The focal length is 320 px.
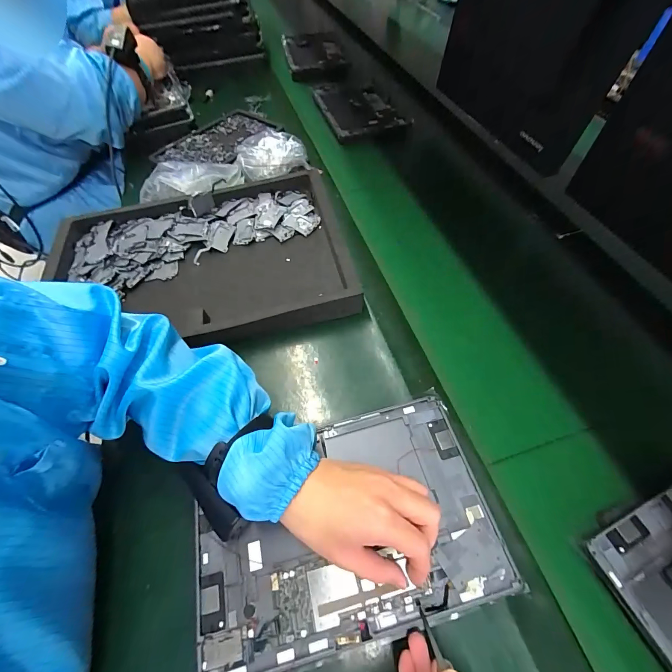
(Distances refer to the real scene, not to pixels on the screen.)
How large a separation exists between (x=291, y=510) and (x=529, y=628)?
217 mm

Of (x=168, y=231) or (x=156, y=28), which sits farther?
(x=156, y=28)

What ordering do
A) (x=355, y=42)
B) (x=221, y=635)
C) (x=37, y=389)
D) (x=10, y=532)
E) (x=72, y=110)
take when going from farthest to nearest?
(x=355, y=42)
(x=72, y=110)
(x=221, y=635)
(x=37, y=389)
(x=10, y=532)

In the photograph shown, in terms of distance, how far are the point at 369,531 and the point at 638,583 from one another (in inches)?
9.79

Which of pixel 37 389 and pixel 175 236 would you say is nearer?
pixel 37 389

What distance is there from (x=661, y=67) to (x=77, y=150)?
97.3cm

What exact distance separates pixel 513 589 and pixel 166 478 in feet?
1.109

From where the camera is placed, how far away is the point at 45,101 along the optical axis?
52.7cm

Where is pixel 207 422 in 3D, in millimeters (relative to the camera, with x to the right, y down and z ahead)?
(-104, 70, 257)

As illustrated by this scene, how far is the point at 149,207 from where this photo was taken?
0.526 metres

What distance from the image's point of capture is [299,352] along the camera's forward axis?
1.331 ft

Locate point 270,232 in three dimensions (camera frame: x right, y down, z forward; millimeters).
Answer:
(-101, -161, 496)

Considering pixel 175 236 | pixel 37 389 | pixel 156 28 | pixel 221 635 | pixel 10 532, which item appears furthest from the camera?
pixel 156 28

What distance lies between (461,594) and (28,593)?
0.991 ft

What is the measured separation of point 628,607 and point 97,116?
0.926 meters

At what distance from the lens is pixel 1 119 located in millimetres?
552

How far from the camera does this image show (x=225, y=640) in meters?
0.245

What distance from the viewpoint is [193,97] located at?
80.4cm

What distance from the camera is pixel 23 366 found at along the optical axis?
8.25 inches

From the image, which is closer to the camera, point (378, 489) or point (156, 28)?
point (378, 489)

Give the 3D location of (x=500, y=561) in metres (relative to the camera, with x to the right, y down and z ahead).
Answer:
(0.134, 0.183, 0.259)

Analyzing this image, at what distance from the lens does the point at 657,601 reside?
0.264 meters

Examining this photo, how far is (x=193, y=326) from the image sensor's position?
0.388 meters
